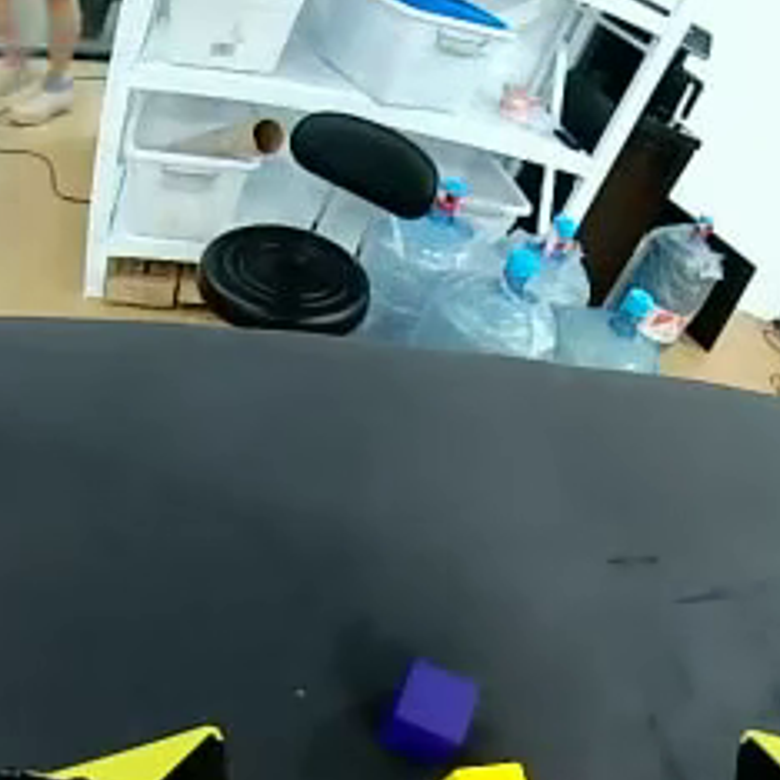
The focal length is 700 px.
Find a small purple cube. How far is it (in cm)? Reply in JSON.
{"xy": [435, 705], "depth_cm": 27.4}
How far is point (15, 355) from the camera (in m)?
0.332
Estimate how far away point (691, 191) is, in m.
2.183
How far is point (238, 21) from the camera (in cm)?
105.7
